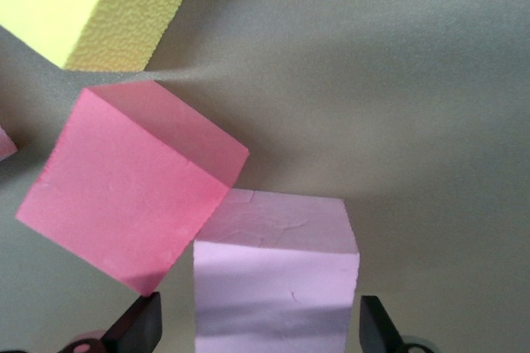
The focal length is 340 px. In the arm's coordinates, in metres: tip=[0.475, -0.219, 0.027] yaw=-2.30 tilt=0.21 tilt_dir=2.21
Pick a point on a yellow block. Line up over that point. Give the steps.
Yellow block: pixel (93, 21)
Going straight down, the gripper lands at: (260, 312)
Error right in the picture: about -0.047 m
Error up in the picture: about 0.127 m
Picture right, in the arm's axes = (cos(yaw), sin(yaw)) = (cos(-2.30), sin(-2.30)) = (-0.666, -0.746)
Picture up, in the arm's axes = (-sin(yaw), cos(yaw)) = (0.746, -0.666)
Move = error right * picture right + error up * picture up = -0.047 * (-0.666, -0.746) + 0.127 * (0.746, -0.666) = (0.126, -0.050) m
Target = tip + move = (0.475, -0.219) + (0.126, -0.050) = (0.601, -0.269) m
Distance to move = sqrt(0.126^2 + (-0.050)^2) = 0.136 m
Already lined up (within 0.02 m)? 0.136 >= 0.02, so no
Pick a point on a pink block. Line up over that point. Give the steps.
Pink block: pixel (141, 168)
Going straight down, the gripper lands at: (260, 312)
Error right in the picture: about -0.037 m
Error up in the picture: about 0.080 m
Picture right, in the arm's axes = (cos(yaw), sin(yaw)) = (cos(-2.30), sin(-2.30)) = (-0.666, -0.746)
Picture up, in the arm's axes = (-sin(yaw), cos(yaw)) = (0.746, -0.666)
Move = error right * picture right + error up * picture up = -0.037 * (-0.666, -0.746) + 0.080 * (0.746, -0.666) = (0.084, -0.026) m
Target = tip + move = (0.475, -0.219) + (0.084, -0.026) = (0.559, -0.245) m
Distance to move = sqrt(0.084^2 + (-0.026)^2) = 0.088 m
Already lined up (within 0.02 m)? 0.088 >= 0.02, so no
